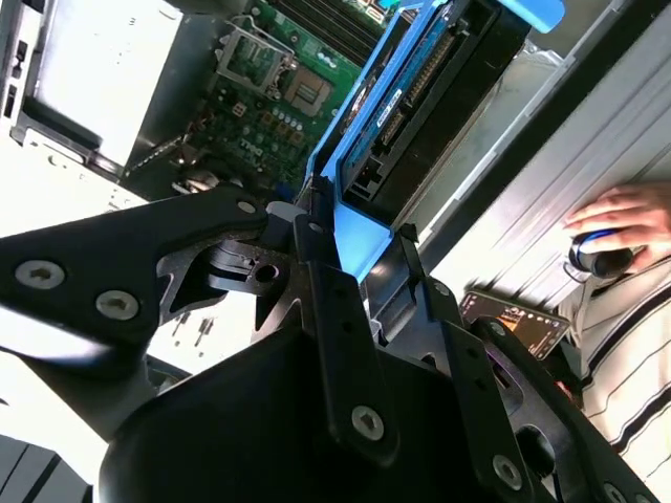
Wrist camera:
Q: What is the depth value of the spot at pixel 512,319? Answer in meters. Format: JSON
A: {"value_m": 0.567}
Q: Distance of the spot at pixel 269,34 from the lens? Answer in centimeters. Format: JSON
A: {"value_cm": 40.8}
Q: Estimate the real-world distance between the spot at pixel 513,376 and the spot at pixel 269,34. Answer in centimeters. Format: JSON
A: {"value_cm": 40.3}
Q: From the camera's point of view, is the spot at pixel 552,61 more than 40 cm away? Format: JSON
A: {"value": false}
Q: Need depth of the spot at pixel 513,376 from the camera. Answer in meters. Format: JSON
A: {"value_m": 0.109}
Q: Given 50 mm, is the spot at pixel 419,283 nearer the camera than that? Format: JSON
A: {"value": false}
